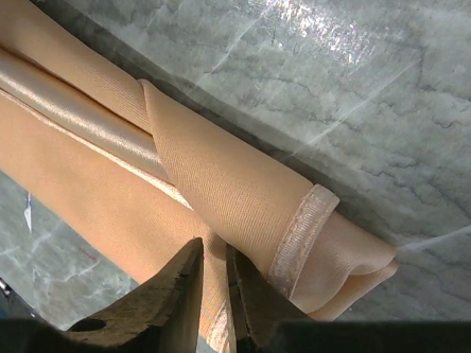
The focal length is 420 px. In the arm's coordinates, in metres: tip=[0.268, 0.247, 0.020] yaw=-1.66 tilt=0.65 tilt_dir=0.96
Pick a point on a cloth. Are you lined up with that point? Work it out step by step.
Cloth: at (139, 174)
Where the gripper would land if it went straight down: (213, 250)
Offset right in the picture ≈ -0.029 m
Offset up in the picture ≈ 0.024 m
Picture right, in the arm's axes = (cos(yaw), sin(yaw)) = (cos(-1.66), sin(-1.66)) = (-0.089, -0.996)
Picture up, in the arm's axes = (-sin(yaw), cos(yaw)) = (0.996, -0.089)
Move = offset right × picture right + offset up × picture up = -0.029 × (-0.089, -0.996) + 0.024 × (0.996, -0.089) = (0.026, 0.027) m
New position = tip + move = (0.268, 0.247) + (0.026, 0.027) = (0.294, 0.274) m
Length of the move = √(0.026² + 0.027²) = 0.037 m
Lined up (within 0.02 m)? 0.037 ≥ 0.02, so no
